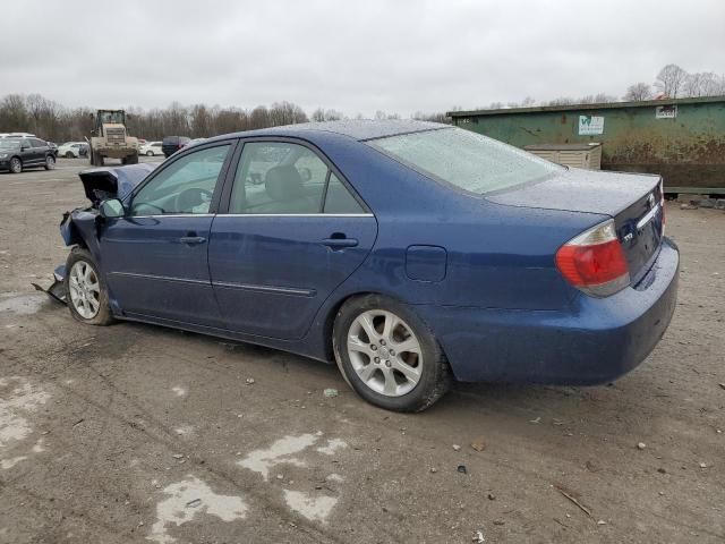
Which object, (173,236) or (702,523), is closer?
(702,523)

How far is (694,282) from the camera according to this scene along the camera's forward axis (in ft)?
19.1

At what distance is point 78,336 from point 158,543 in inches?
114

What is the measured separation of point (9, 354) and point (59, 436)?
5.33 ft

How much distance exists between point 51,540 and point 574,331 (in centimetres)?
230

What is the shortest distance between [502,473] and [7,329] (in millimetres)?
4273

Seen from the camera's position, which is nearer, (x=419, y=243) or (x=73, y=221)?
(x=419, y=243)

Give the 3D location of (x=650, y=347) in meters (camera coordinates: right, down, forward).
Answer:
(1.35, 0.35, 2.89)

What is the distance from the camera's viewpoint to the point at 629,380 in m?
3.70

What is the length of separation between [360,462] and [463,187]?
1.44 m

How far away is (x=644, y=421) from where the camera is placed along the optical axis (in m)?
3.21

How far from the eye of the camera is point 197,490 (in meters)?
2.73

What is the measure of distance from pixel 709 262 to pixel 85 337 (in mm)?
6251

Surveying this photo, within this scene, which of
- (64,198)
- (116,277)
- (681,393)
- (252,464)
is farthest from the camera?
(64,198)

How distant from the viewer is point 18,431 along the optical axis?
3.33 metres

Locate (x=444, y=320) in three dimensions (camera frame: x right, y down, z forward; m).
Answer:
(0.40, 0.23, 2.97)

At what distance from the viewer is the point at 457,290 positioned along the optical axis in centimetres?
290

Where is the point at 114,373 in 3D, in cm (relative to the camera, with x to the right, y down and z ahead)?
(-164, 67, 408)

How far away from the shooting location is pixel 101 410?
3.54 m

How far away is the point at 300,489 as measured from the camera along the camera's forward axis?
2.72 meters

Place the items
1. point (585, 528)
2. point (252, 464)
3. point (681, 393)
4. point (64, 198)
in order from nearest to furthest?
point (585, 528) → point (252, 464) → point (681, 393) → point (64, 198)

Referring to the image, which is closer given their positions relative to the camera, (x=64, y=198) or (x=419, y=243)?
(x=419, y=243)

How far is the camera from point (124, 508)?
2.62 m
